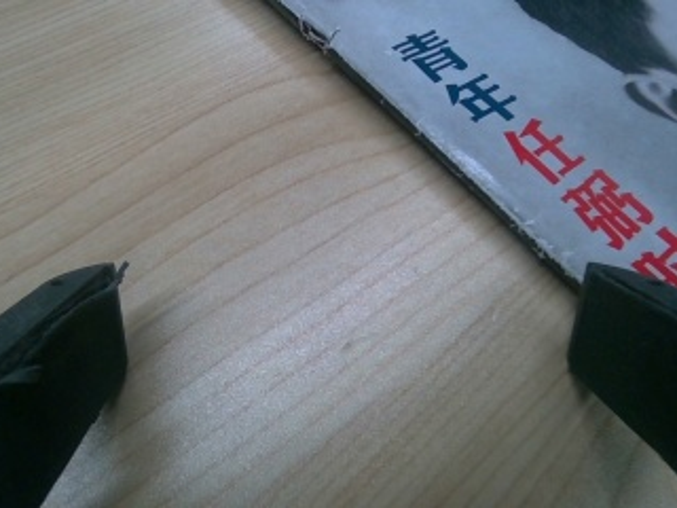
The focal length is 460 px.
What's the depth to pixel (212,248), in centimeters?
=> 10.5 cm
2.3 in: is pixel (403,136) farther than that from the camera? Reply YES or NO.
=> YES
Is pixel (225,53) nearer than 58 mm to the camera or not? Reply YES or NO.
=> NO
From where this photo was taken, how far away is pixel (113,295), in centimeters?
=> 7.7 cm
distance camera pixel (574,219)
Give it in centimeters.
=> 11.1 cm
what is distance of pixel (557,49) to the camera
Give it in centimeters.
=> 13.5 cm
